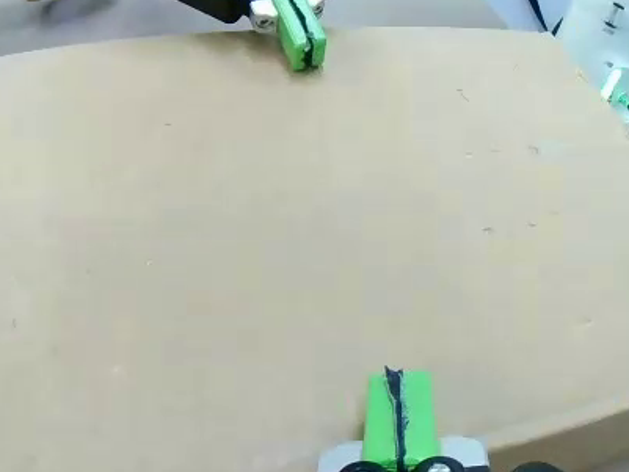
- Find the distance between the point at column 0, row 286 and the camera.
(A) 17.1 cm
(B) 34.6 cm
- (A) 17.1 cm
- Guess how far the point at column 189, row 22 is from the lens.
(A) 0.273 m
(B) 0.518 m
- (B) 0.518 m
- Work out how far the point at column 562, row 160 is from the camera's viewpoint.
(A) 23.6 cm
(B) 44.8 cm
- (A) 23.6 cm
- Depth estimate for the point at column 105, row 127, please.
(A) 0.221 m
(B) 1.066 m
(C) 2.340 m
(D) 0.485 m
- (A) 0.221 m
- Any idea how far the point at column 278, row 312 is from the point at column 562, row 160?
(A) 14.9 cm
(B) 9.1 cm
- (A) 14.9 cm
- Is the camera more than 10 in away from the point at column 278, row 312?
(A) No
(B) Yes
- (A) No
